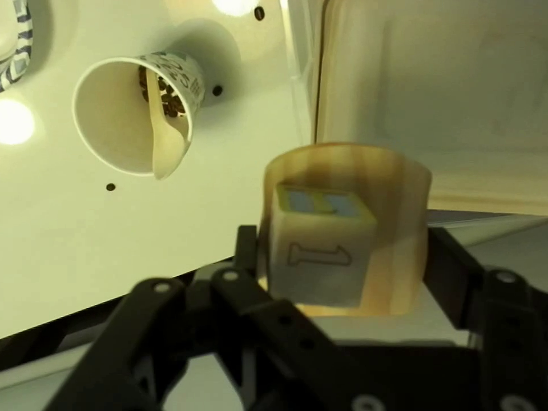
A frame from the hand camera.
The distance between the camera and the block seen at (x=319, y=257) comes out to 0.139 metres.
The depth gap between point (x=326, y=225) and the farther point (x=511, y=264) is 0.274 metres.
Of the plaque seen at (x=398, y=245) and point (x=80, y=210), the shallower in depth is the plaque seen at (x=398, y=245).
